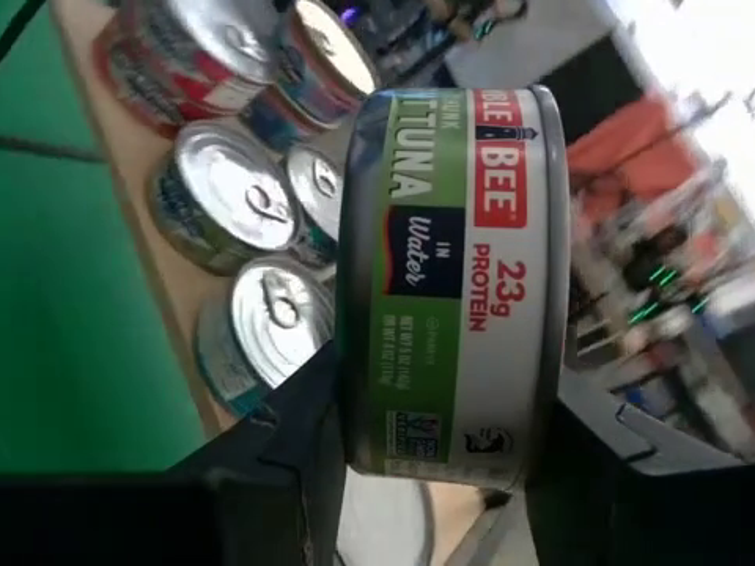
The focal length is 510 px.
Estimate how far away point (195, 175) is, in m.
0.257
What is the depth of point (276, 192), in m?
0.309
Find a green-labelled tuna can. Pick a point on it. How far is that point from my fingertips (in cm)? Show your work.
Where the fingertips would meet: pixel (435, 366), depth ≈ 10.9 cm
Green-labelled tuna can: pixel (453, 275), depth ≈ 7.5 cm
Forward = object depth − fingertip depth = 7.5 − 10.9 = -3.4 cm
Right of the fingertips ≈ -0.1 cm
Down from the fingertips ≈ -1.9 cm
Distance = √(forward² + right² + down²) = √((-3.4)² + (-0.1)² + (-1.9)²) = 3.9 cm
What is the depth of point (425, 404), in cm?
8.0
